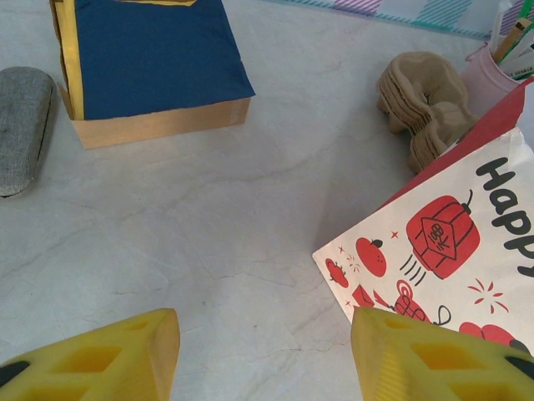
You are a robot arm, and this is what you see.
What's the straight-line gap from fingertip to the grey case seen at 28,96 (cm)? It's 40.6 centimeters.
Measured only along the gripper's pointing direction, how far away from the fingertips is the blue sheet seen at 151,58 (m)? It's 0.392 meters.
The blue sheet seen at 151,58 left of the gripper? Yes.
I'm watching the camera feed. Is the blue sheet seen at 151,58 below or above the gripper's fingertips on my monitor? In the image, the blue sheet seen at 151,58 is above the gripper's fingertips.
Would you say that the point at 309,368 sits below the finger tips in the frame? Yes.
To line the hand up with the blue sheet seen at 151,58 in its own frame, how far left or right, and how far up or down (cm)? It's 14.3 centimeters to the left and 5.4 centimeters up.
